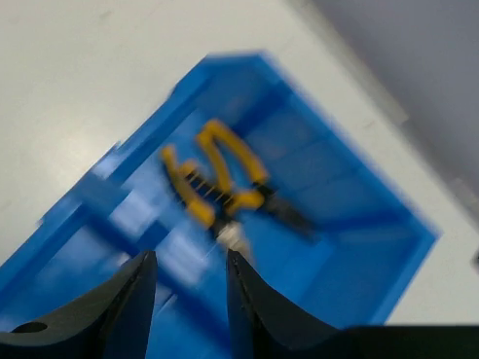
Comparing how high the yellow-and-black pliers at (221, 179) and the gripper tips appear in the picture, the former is higher.
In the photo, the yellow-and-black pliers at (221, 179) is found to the right of the gripper.
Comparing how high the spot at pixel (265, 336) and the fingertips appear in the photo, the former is lower.
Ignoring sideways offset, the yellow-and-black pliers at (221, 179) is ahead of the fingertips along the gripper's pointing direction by 17.2 cm.
